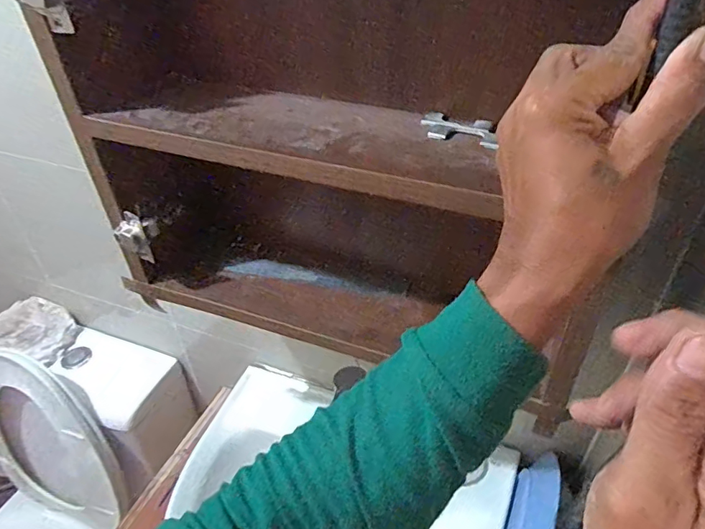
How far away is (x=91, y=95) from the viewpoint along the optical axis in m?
0.484

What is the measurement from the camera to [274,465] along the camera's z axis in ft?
0.966

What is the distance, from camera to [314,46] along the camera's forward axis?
496 millimetres

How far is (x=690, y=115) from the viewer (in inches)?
9.16

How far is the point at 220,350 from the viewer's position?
3.395ft

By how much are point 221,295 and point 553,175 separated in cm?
43.3

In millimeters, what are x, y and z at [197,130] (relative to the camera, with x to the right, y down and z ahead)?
(-140, -122, 470)

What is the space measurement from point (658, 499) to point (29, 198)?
1.157 m

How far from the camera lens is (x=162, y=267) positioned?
613mm

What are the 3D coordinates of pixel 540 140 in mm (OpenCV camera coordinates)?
(93, -62, 243)

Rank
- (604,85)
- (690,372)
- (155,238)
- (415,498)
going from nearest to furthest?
(690,372) → (604,85) → (415,498) → (155,238)

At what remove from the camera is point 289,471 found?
286mm

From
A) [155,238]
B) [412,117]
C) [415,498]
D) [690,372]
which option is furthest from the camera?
[155,238]

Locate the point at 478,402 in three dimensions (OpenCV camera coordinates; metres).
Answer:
(0.066, 0.072, 0.257)

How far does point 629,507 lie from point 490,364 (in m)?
0.094

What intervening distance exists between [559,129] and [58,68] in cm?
44.3

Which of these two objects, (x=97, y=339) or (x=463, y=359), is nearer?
(x=463, y=359)

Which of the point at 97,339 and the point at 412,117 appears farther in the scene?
the point at 97,339

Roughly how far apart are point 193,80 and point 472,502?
0.612 metres

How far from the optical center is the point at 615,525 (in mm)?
173

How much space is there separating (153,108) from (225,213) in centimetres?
14.4

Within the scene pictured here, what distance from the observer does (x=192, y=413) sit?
1014 millimetres

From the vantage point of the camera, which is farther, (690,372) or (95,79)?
(95,79)
